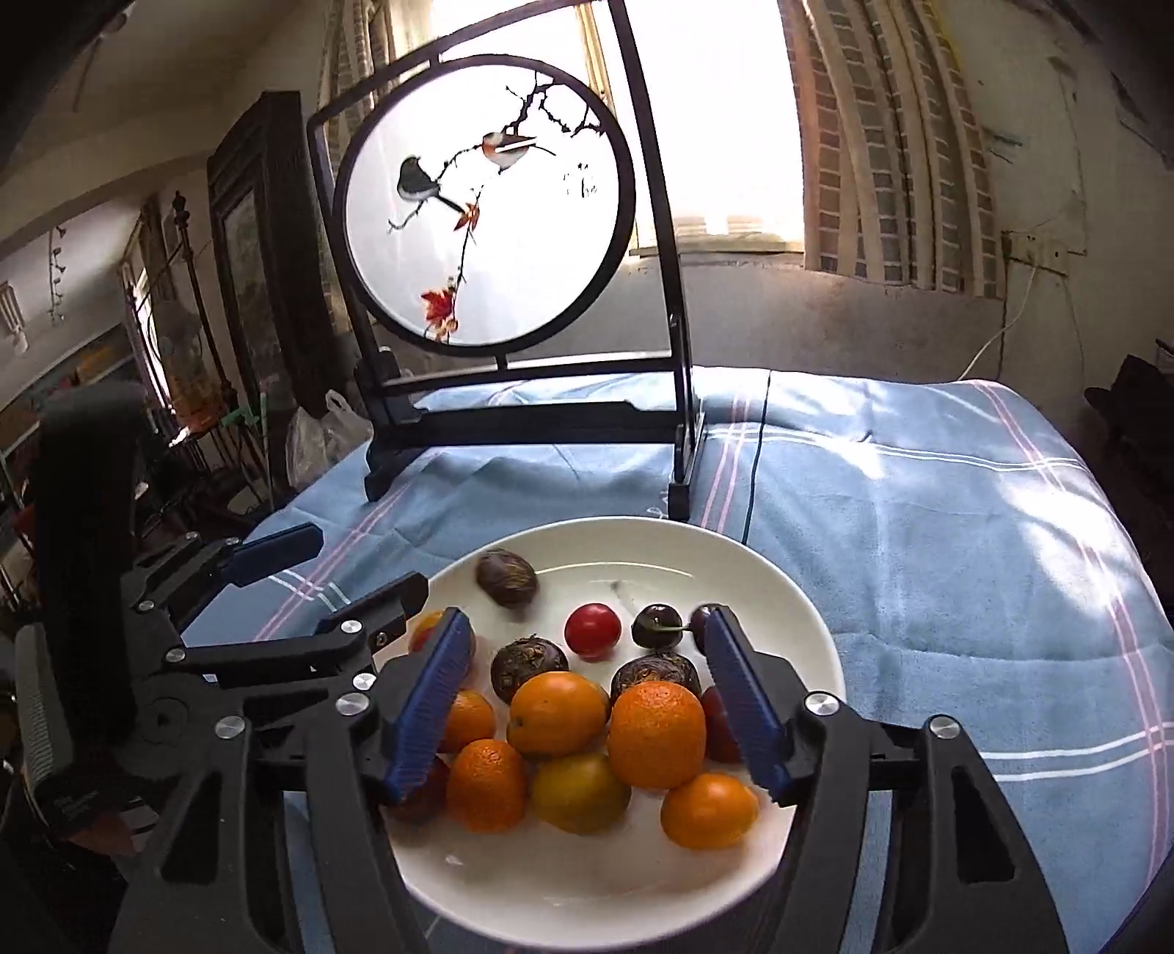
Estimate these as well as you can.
<question>With one ping from a sonar on the camera, would it pick up the echo off the red tomato at (593, 627) after the one off the small orange fruit at (486, 776)?</question>
<answer>yes</answer>
<question>If the image is read out row by row starting from the top, is the red tomato at (593, 627) reached after the small orange fruit at (486, 776)?</question>
<answer>no</answer>
